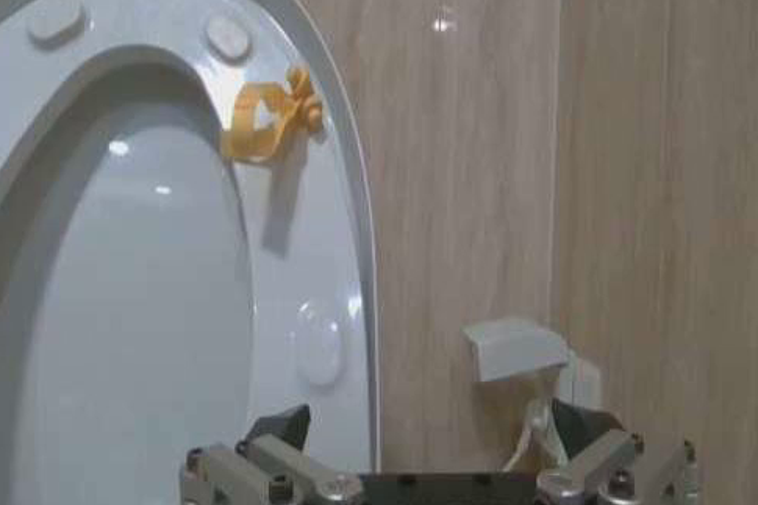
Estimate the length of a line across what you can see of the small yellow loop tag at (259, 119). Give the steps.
Real size ≈ 7.1 cm
Opposite edges: (221, 136), (317, 96)
Size in pixels = sqrt((317 - 221)^2 + (136 - 96)^2) = 104 px
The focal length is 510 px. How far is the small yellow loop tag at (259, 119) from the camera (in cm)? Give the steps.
Distance from the camera = focal length * real size / size in pixels = 510 * 7.1 / 104 = 34.8 cm
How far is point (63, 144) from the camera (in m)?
0.385
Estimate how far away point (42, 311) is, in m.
0.381
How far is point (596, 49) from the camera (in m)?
0.729
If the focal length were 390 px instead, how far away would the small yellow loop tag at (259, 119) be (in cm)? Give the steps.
Distance from the camera = focal length * real size / size in pixels = 390 * 7.1 / 104 = 26.6 cm
